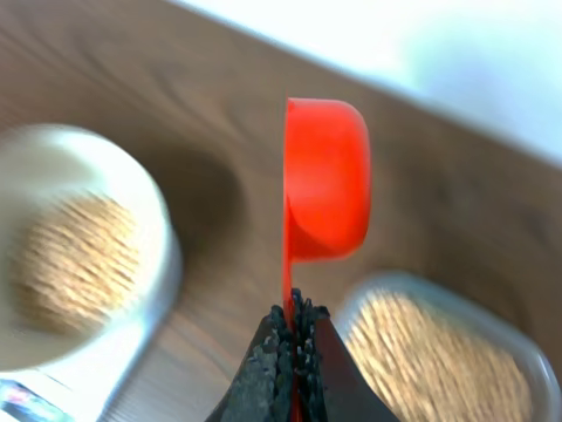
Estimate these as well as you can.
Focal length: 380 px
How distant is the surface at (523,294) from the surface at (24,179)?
~0.450 m

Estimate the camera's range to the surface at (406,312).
~0.297 m

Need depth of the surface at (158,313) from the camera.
~0.330 m

